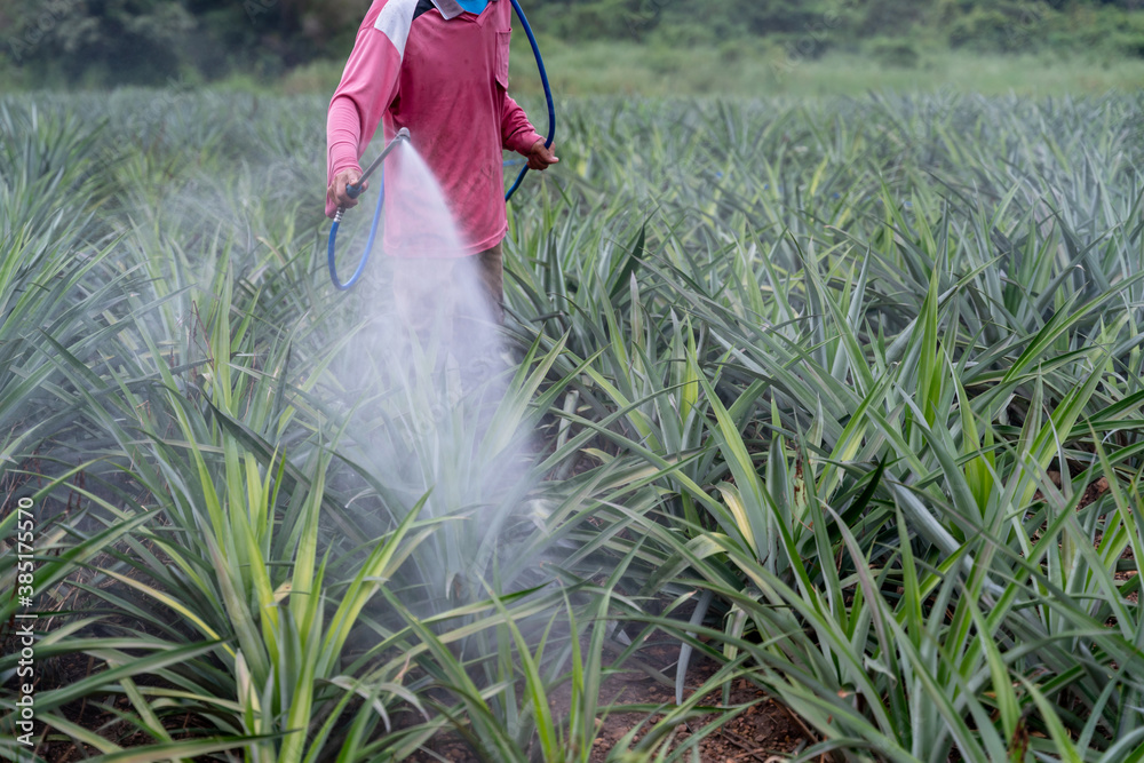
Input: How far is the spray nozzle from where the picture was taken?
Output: Roughly 3.72 m
